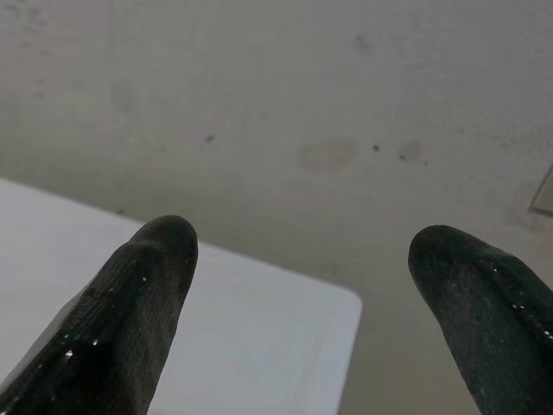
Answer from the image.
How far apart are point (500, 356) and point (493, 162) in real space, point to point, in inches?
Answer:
16.1 inches
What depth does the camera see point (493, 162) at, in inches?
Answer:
16.0 inches
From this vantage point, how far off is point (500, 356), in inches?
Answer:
2.6 inches
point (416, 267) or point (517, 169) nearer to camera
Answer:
point (416, 267)
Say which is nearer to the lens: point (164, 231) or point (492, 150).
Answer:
point (164, 231)
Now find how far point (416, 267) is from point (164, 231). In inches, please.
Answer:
2.7 inches
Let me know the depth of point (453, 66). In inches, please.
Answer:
15.4 inches
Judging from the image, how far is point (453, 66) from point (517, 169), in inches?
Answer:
5.5 inches
